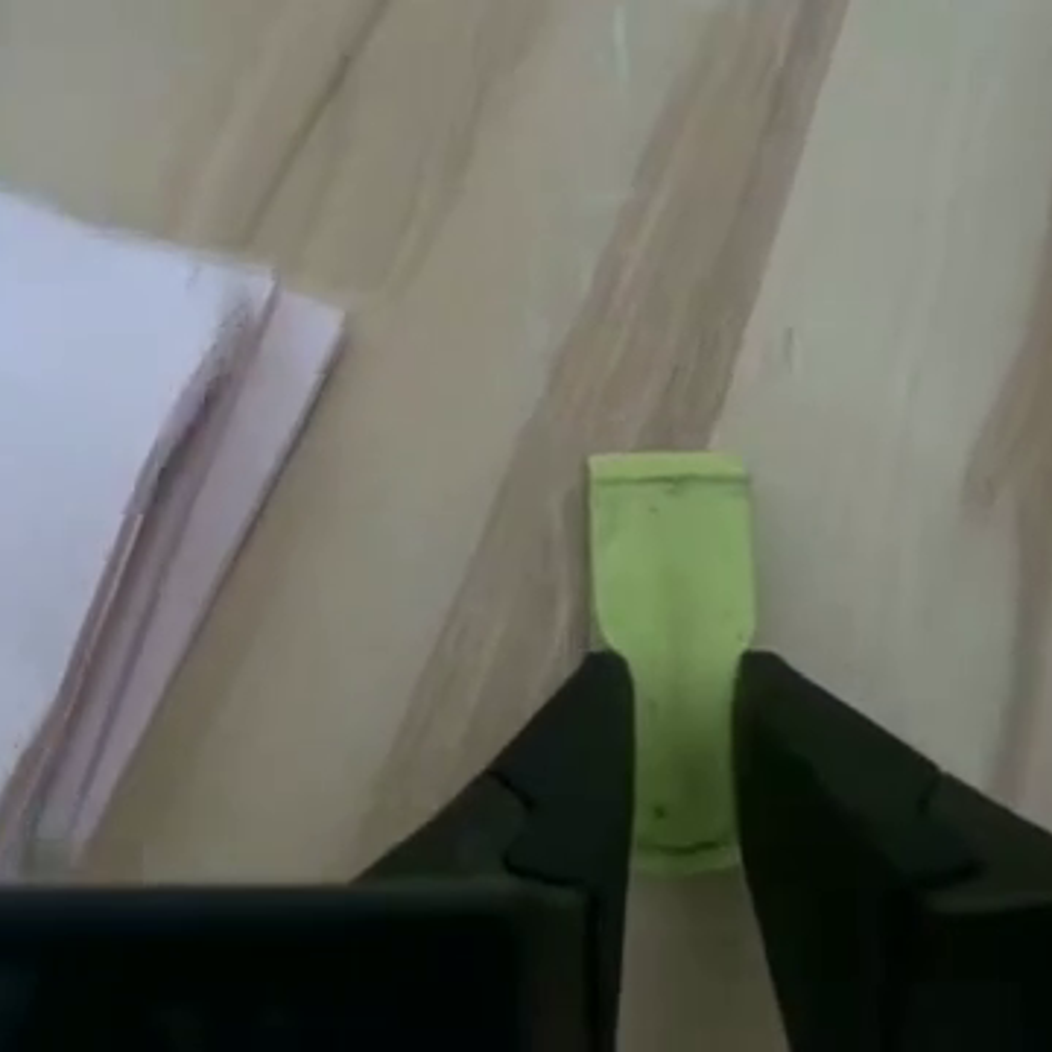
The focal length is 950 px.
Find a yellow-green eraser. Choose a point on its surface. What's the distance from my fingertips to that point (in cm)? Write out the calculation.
Where the fingertips would meet: at (672, 690), depth ≈ 10.9 cm
Yellow-green eraser: at (673, 524), depth ≈ 11.6 cm
Forward = object depth - fingertip depth = 11.6 - 10.9 = 0.7 cm
Right of the fingertips ≈ 0.1 cm
Down from the fingertips ≈ -1.9 cm
Straight-line distance = √(forward² + right² + down²) = √(0.7² + 0.1² + (-1.9)²) = 2.0 cm
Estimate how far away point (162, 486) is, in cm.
12.2
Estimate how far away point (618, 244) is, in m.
0.137
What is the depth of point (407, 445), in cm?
12.6
